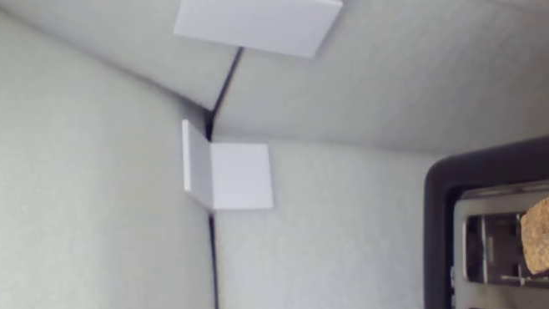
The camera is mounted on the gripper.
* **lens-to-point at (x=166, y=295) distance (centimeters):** 54
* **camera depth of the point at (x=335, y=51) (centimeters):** 58
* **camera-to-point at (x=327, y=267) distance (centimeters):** 65
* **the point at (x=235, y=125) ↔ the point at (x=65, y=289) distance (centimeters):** 27
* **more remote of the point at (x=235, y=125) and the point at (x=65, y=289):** point at (x=235, y=125)
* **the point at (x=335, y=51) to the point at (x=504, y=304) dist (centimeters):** 27
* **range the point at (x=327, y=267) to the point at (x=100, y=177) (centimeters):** 25
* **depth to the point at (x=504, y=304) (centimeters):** 48
